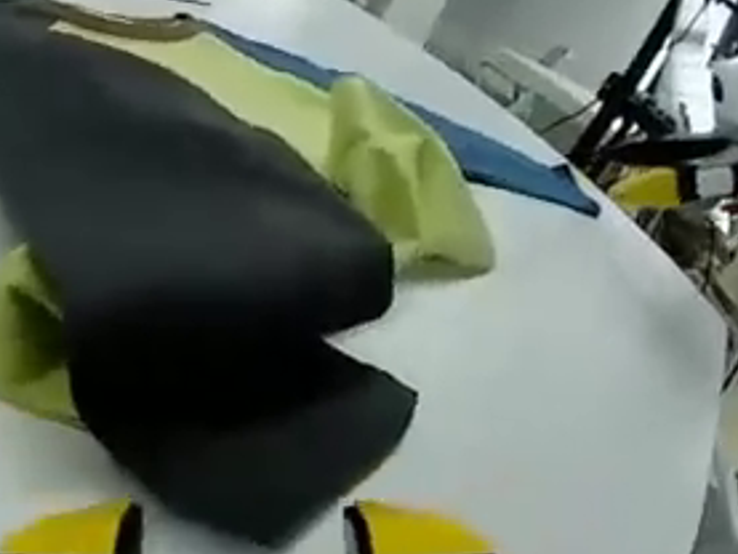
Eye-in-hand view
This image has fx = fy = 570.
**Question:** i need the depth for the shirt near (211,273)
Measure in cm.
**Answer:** Roughly 13.7 centimetres.

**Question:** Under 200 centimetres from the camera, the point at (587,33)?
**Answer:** no

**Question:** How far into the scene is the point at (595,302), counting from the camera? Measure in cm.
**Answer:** It's roughly 38.9 centimetres from the lens.

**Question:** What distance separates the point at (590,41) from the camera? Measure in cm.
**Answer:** Approximately 428.0 centimetres.

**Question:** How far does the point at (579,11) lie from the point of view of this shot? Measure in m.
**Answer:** 4.257 metres, roughly.

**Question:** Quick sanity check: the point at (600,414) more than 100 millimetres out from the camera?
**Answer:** yes

